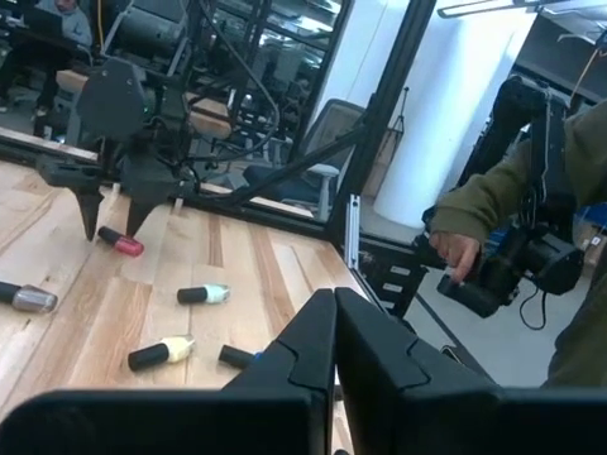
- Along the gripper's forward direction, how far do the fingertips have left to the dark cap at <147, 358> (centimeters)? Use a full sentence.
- The forward offset of the dark cap at <147, 358> from the gripper's fingertips along the gripper's pointing direction is 19.5 centimeters.
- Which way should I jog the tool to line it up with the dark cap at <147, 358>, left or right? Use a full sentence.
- To center on the dark cap at <147, 358>, the arm must translate left.
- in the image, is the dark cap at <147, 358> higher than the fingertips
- No.
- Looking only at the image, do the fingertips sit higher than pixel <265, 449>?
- Yes.
